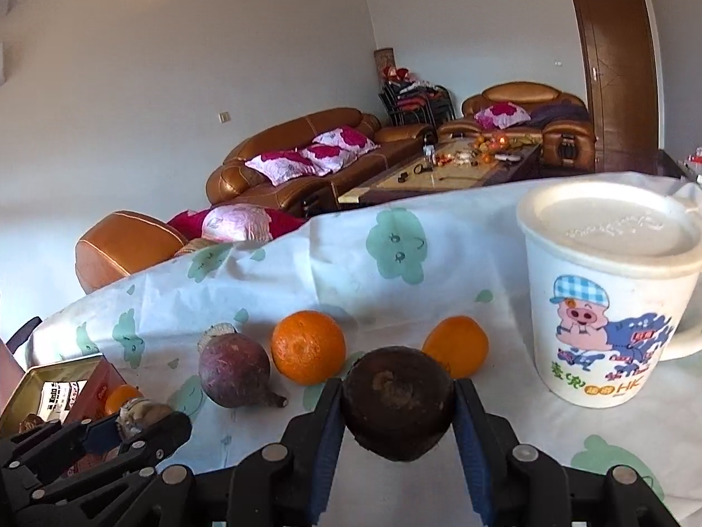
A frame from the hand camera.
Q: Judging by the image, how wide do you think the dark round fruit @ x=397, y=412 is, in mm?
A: 37
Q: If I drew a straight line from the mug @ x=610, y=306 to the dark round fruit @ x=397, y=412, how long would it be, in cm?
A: 8.9
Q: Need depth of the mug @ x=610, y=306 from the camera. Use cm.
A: 11.3
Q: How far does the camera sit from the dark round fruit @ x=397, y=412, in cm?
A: 10.1
